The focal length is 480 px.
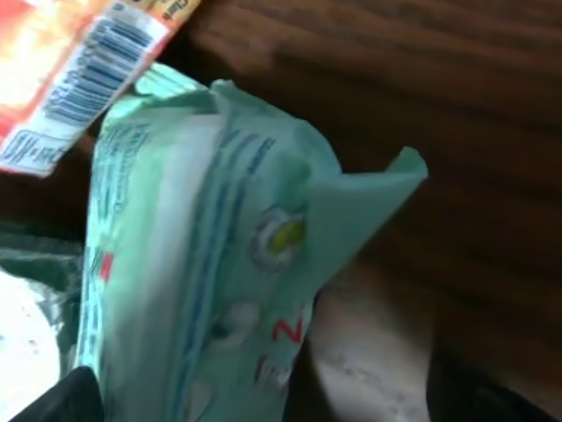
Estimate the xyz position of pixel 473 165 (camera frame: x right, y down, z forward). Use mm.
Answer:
(39, -9, 99)

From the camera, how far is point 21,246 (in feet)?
0.339

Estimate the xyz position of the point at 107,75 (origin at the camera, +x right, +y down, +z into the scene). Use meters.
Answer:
(-0.035, -0.027, 0.093)

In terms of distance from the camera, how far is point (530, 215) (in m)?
0.096

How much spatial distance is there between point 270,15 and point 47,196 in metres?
0.079

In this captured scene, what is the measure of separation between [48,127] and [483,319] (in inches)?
3.88

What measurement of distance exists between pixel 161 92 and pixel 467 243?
71 millimetres

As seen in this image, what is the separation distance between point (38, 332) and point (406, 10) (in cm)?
10.6

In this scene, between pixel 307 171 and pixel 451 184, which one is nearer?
pixel 307 171

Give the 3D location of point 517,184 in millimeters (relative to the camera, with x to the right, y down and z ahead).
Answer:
(47, -5, 96)

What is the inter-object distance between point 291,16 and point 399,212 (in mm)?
49

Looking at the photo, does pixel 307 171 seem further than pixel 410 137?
No

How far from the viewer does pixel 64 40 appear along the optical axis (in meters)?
0.086

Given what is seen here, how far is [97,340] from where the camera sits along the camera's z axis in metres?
0.088

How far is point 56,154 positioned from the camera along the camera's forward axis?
10.1 cm

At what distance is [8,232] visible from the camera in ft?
0.344

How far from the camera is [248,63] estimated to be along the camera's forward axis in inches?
4.35

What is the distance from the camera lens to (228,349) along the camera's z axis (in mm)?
83

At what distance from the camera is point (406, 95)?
3.98 inches

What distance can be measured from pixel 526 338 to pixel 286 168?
2.46 inches

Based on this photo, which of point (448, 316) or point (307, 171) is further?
point (448, 316)
